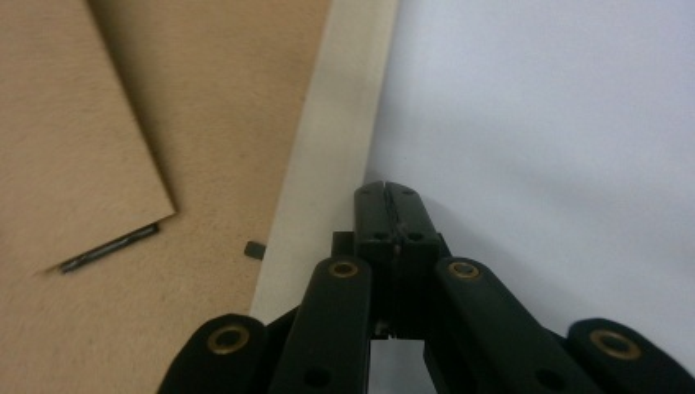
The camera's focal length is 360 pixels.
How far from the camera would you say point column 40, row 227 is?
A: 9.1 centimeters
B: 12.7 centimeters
B
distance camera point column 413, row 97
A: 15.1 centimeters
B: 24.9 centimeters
A
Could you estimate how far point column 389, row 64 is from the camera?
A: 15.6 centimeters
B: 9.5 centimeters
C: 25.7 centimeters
A
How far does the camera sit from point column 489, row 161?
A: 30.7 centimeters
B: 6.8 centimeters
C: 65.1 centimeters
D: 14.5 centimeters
D
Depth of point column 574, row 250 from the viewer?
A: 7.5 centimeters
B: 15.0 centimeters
B
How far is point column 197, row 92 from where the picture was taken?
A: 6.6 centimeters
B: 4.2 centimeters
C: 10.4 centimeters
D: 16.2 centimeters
D
